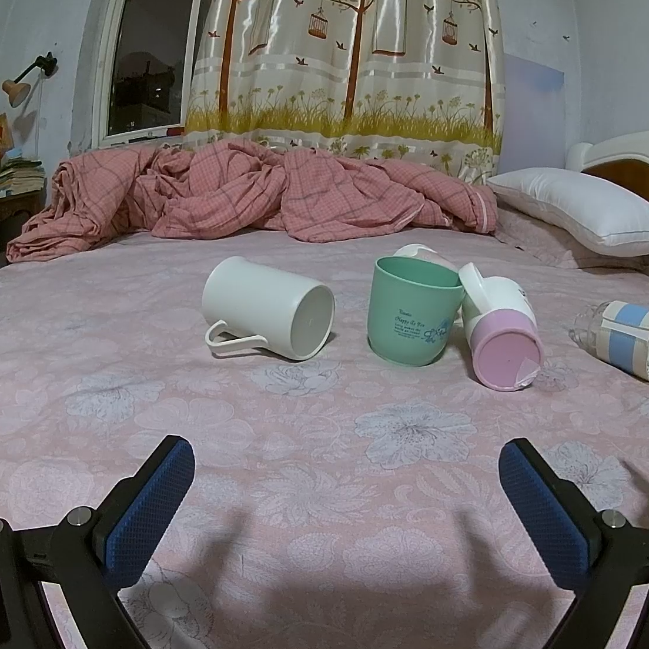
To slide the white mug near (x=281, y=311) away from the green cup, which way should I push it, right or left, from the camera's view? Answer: left
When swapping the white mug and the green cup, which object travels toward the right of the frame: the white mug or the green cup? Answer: the white mug
